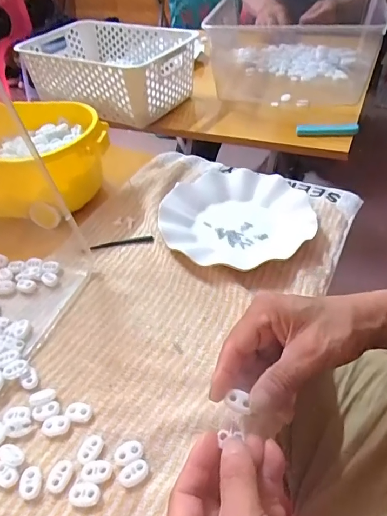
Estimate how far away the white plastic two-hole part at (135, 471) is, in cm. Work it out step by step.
Opposite edges: (119, 483), (147, 464)
Real size ≈ 2.6 cm
Size in pixels = sqrt((147 - 119)^2 + (483 - 464)^2) = 34 px
Focal length ≈ 410 px
Distance = focal length * real size / size in pixels = 410 * 2.6 / 34 = 31.4 cm
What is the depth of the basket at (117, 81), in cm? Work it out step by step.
Opposite edges: (14, 47), (194, 67)
Real size ≈ 35.6 cm
Size in pixels = sqrt((194 - 14)^2 + (67 - 47)^2) = 181 px
Distance = focal length * real size / size in pixels = 410 * 35.6 / 181 = 80.6 cm
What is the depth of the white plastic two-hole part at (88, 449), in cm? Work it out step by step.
Opposite edges: (99, 435), (81, 464)
Real size ≈ 2.6 cm
Size in pixels = sqrt((99 - 81)^2 + (464 - 435)^2) = 34 px
Distance = focal length * real size / size in pixels = 410 * 2.6 / 34 = 31.4 cm
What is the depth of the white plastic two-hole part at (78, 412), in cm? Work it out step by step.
Opposite edges: (64, 413), (92, 413)
Real size ≈ 2.4 cm
Size in pixels = 92 - 64 = 28 px
Distance = focal length * real size / size in pixels = 410 * 2.4 / 28 = 35.1 cm
